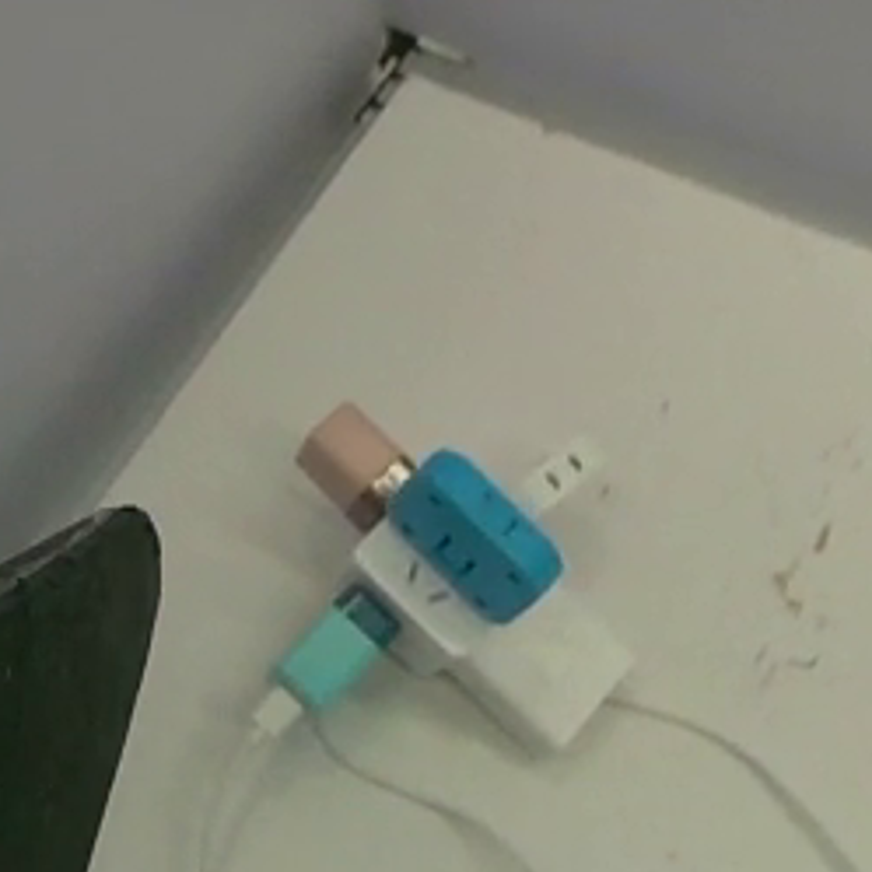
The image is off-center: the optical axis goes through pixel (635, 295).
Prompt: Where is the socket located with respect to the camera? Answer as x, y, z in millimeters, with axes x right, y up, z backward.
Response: (-45, -148, -544)

